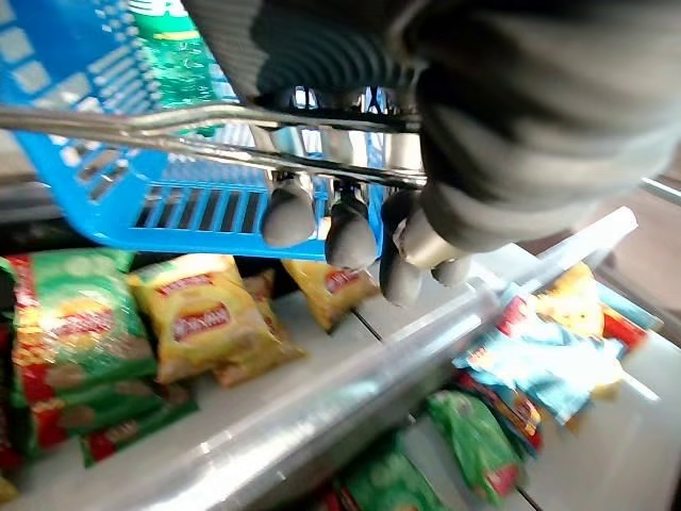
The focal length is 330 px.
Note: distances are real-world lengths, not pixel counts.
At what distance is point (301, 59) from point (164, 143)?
0.05 metres

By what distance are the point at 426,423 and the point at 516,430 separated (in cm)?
15.2

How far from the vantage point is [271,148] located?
10.9 centimetres

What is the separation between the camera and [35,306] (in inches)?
16.48

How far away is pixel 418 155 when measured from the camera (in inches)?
4.37

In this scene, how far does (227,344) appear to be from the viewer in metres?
0.52

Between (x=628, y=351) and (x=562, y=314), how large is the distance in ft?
0.71

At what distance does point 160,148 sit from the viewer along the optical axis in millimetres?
100

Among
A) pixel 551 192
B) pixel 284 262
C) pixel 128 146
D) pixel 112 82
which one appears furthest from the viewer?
pixel 284 262

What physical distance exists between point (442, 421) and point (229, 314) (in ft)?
1.32

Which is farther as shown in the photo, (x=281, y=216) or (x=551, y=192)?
(x=281, y=216)

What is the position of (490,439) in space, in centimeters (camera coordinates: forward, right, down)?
(55.5, 23.6, 27.3)

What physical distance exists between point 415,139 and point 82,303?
0.51m

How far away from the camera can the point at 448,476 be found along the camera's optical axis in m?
0.56

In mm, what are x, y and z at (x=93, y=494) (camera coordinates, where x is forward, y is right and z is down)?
(437, -336, 290)

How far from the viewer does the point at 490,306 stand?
0.52m

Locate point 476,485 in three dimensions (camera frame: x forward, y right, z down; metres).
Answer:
(0.525, 0.201, 0.332)

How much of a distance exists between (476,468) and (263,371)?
39.6 cm

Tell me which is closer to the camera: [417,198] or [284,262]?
[417,198]

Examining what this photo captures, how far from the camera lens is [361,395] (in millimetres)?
349

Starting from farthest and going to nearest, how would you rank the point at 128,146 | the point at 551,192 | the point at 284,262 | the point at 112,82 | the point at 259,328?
1. the point at 284,262
2. the point at 259,328
3. the point at 112,82
4. the point at 128,146
5. the point at 551,192

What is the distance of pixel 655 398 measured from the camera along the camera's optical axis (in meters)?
0.78

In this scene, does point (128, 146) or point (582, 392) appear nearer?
point (128, 146)
